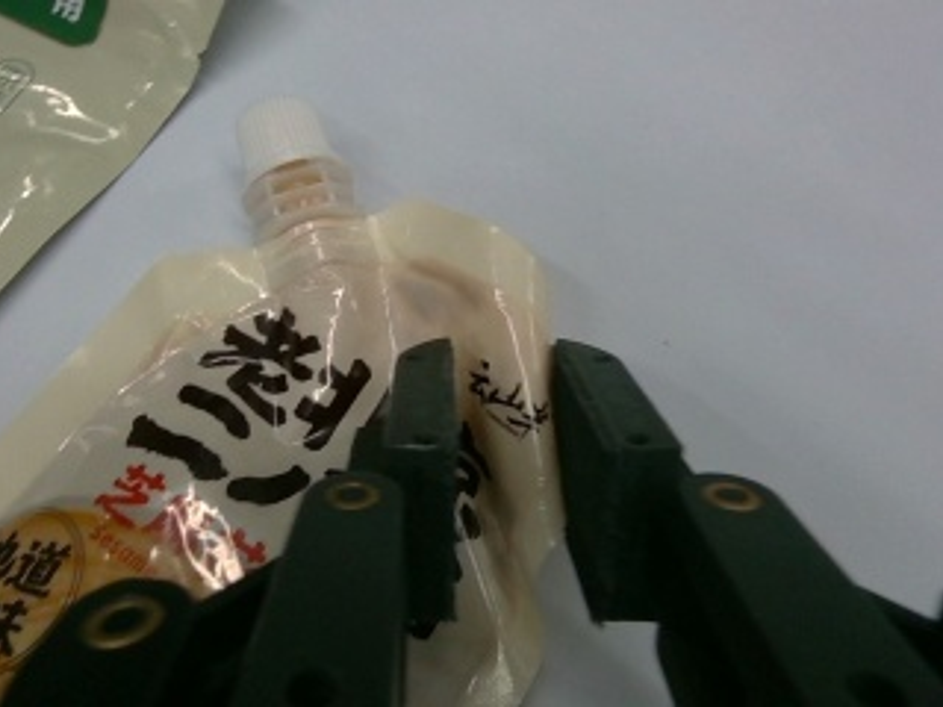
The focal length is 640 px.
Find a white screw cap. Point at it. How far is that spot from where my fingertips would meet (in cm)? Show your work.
Where the fingertips would meet: at (497, 390), depth ≈ 11.2 cm
White screw cap: at (281, 131), depth ≈ 13.2 cm
Ahead = object depth - fingertip depth = 13.2 - 11.2 = 2.0 cm
Right of the fingertips ≈ -4.3 cm
Down from the fingertips ≈ -5.2 cm
Distance = sqrt(ahead^2 + right^2 + down^2) = sqrt(2.0^2 + (-4.3)^2 + (-5.2)^2) = 7.0 cm
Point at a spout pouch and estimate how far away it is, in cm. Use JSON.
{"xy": [201, 410], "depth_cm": 8.8}
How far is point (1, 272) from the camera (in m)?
0.122
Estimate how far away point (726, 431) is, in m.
0.119
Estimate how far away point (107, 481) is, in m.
0.083
